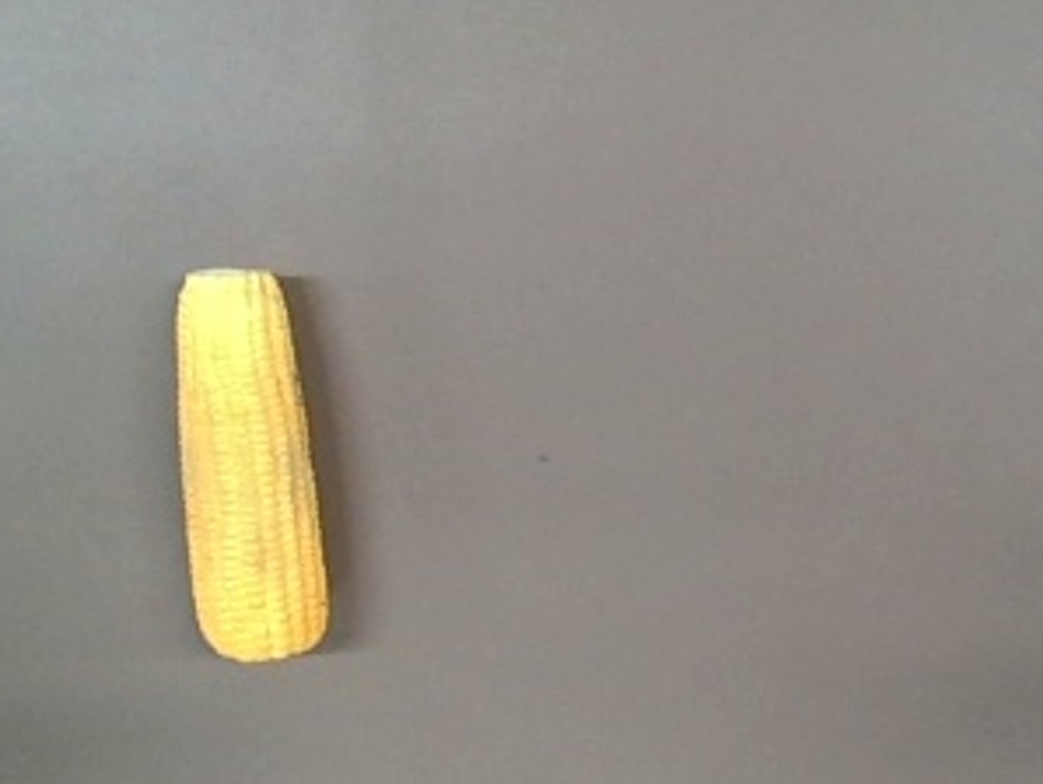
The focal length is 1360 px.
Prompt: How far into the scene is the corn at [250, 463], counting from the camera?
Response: 51.5 cm.

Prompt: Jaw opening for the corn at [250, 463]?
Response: 5.0 cm.

